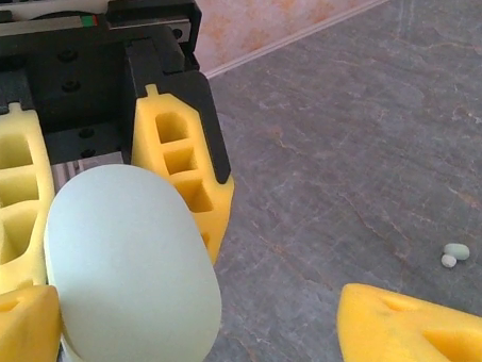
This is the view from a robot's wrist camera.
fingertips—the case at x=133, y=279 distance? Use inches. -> 0.7 inches.
